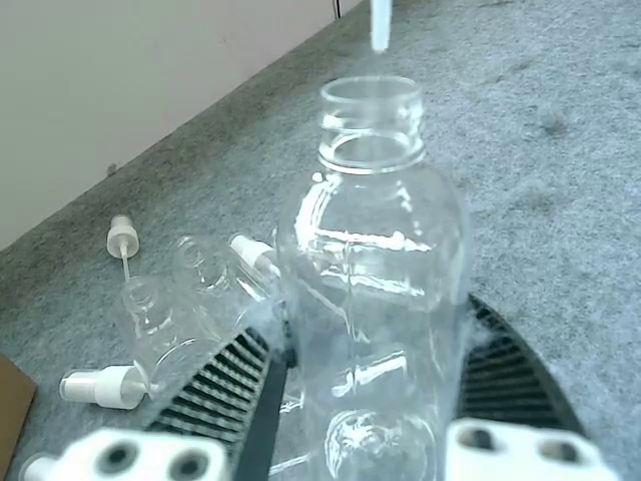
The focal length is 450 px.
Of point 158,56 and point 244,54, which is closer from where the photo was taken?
point 158,56

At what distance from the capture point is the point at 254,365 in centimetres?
10.7

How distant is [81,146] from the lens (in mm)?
446

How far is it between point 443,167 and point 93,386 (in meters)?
0.262

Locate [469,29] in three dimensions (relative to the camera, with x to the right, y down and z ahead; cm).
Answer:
(16.4, -23.0, 49.7)

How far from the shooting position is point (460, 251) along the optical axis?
258 mm

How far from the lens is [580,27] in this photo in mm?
432

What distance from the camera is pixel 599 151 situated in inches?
11.71

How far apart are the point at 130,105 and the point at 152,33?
3.02 inches

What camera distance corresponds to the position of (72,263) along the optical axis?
370mm

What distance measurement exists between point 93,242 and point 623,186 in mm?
391

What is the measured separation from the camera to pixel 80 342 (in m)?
0.298

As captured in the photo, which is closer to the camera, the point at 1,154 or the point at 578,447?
the point at 578,447

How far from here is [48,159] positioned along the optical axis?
42.8 centimetres

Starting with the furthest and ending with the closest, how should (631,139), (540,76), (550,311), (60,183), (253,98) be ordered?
1. (253,98)
2. (60,183)
3. (540,76)
4. (631,139)
5. (550,311)

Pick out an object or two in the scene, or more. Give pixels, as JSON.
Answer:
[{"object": "clear open-necked bottle", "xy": [373, 291]}]

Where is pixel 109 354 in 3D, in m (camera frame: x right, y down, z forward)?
(-0.131, 0.071, 0.283)

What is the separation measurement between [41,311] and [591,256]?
0.364m
